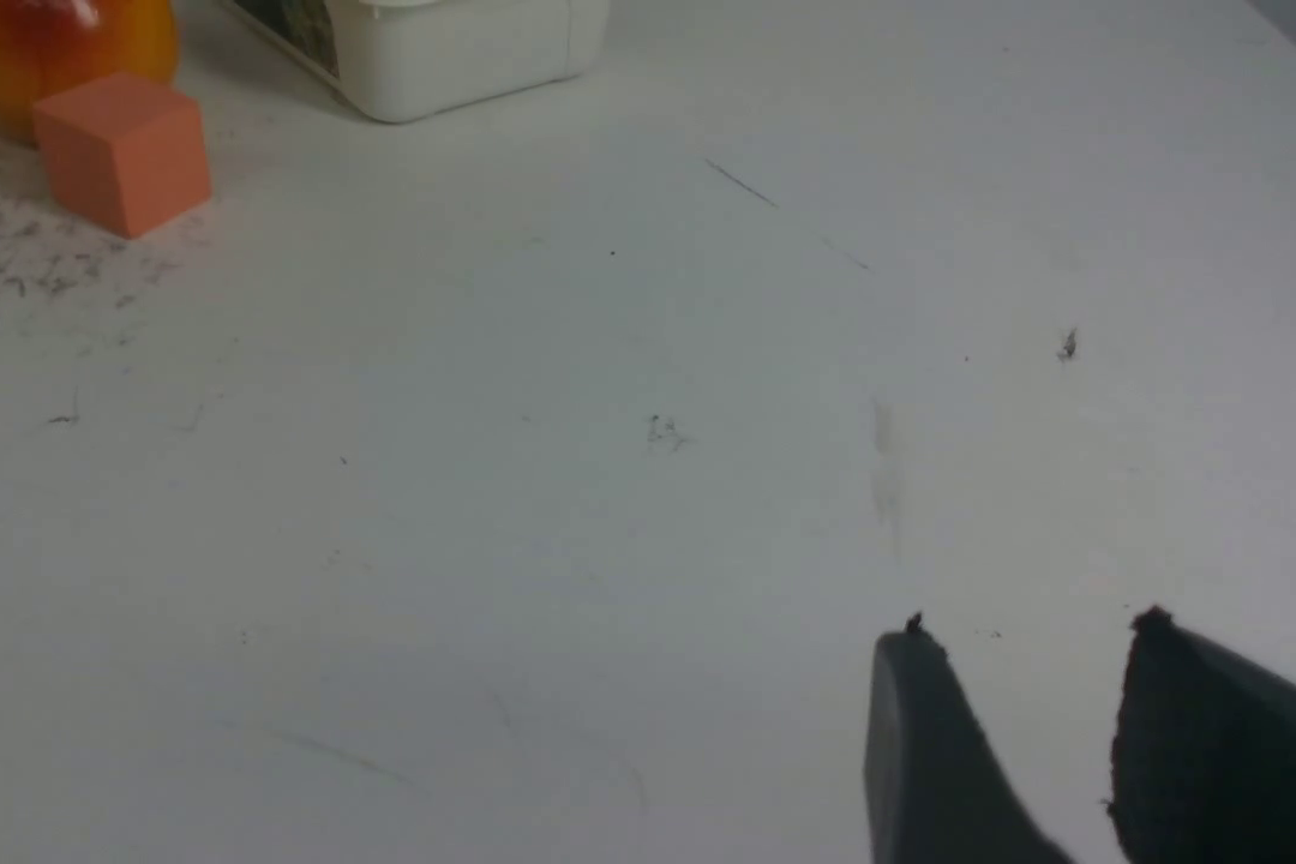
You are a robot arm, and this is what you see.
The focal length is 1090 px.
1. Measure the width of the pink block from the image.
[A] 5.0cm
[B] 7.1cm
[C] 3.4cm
[A] 5.0cm
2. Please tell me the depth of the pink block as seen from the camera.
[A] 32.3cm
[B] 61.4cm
[A] 32.3cm
